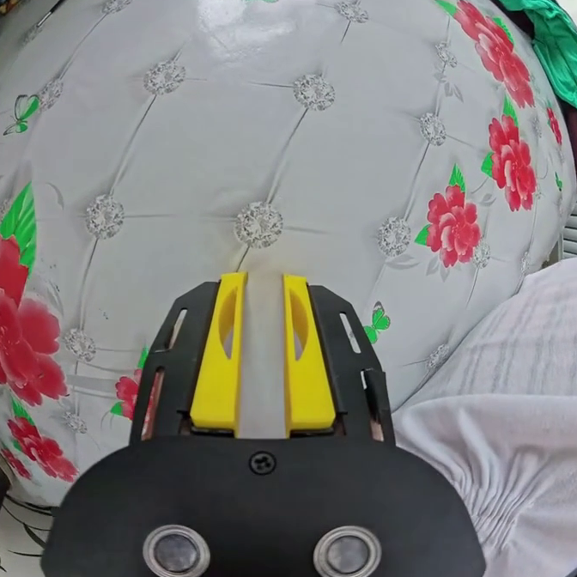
the spot at pixel [387, 231] depth from viewpoint (millimeters): 181
the spot at pixel [118, 220] depth value (millimeters): 146
distance camera to the spot at pixel [236, 170] (millimeters): 155
the spot at pixel [72, 154] ↔ the spot at pixel [430, 240] distance (millimeters): 311
3D dist the spot at pixel [387, 231] to the spot at pixel [267, 72] (millimeters): 157
